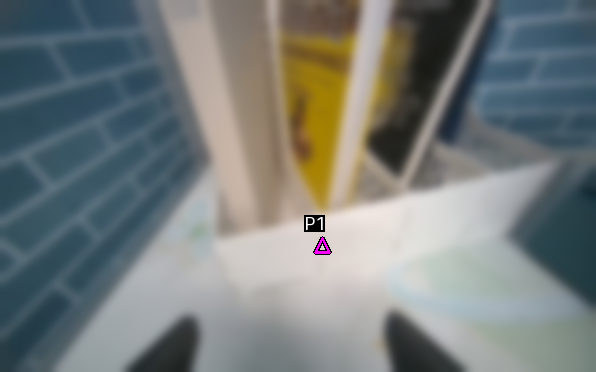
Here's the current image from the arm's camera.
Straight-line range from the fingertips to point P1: 90 mm.
